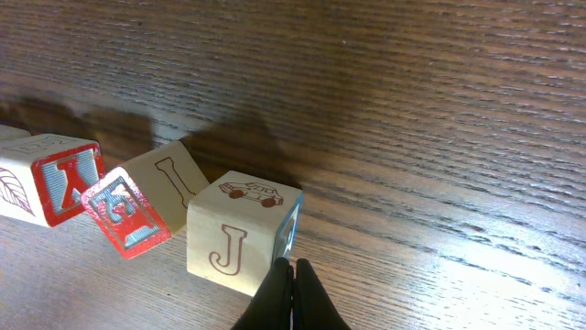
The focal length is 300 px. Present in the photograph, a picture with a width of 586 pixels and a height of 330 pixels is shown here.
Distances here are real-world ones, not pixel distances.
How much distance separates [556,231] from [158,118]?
0.15 meters

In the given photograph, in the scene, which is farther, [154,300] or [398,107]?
[154,300]

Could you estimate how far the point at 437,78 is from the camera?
87 millimetres

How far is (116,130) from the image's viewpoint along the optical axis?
0.430ft

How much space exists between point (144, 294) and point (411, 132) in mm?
164

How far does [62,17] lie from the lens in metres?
0.12

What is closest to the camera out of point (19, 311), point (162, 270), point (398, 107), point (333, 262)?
point (398, 107)

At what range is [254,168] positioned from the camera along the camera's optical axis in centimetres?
11.6

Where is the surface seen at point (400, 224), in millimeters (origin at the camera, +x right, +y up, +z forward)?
(39, -22, 106)

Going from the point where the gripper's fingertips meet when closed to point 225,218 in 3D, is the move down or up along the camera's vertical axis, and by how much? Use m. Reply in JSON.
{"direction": "up", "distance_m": 0.018}

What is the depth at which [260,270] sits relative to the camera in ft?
0.31

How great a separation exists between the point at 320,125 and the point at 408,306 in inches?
3.16

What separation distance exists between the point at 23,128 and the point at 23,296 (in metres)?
0.14

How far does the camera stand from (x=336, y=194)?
0.11 meters

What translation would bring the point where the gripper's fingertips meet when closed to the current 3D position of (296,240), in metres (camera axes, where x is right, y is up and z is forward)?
(0.003, 0.004, 0.027)

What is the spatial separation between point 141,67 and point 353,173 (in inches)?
3.61

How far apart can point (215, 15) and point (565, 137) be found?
11.3 centimetres

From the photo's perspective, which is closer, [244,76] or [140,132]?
[244,76]

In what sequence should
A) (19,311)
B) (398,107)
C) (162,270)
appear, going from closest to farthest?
(398,107), (162,270), (19,311)

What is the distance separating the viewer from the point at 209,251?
98 mm

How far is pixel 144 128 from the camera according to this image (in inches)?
4.97

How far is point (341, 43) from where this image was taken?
9.2cm

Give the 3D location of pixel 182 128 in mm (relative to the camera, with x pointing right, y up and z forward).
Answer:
(-44, 14, 120)

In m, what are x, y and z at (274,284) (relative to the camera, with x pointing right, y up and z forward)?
(-0.004, -0.030, 0.073)

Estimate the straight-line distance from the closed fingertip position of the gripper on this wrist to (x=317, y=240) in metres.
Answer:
0.03

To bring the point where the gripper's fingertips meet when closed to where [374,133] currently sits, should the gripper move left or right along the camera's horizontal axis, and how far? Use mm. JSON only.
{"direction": "right", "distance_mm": 28}
